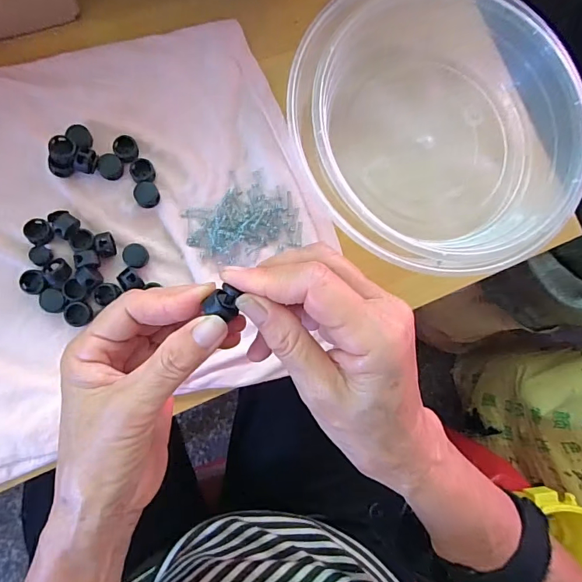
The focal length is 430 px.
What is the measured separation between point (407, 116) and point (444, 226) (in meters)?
0.09

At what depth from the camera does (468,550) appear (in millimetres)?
256

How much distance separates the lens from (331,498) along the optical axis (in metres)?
0.41

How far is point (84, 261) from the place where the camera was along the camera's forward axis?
27.5 centimetres

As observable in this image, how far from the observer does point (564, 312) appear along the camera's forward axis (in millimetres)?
636

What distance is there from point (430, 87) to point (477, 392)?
0.62 metres

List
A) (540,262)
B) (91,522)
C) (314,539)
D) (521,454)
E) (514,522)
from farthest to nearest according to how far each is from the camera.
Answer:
(521,454), (540,262), (314,539), (514,522), (91,522)

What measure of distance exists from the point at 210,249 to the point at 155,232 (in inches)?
1.65

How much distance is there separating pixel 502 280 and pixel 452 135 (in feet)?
1.21

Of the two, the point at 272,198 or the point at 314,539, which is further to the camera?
the point at 314,539

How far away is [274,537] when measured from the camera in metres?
0.35

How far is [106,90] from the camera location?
11.85 inches

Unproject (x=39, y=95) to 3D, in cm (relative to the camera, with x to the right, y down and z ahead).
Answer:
(-18.1, -14.1, 29.1)

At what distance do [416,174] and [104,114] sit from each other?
243mm

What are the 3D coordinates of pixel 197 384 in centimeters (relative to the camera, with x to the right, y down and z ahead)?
(-6.6, 6.5, 29.5)

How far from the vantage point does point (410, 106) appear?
1.156 feet

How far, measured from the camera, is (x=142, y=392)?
19.5 centimetres

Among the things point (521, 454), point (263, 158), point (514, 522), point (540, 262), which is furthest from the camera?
point (521, 454)

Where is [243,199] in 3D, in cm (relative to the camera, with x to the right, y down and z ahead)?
(-3.6, -6.9, 31.7)

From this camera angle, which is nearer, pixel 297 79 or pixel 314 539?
pixel 297 79

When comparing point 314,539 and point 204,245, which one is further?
point 314,539

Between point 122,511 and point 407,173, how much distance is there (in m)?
0.30

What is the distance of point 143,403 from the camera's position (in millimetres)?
195
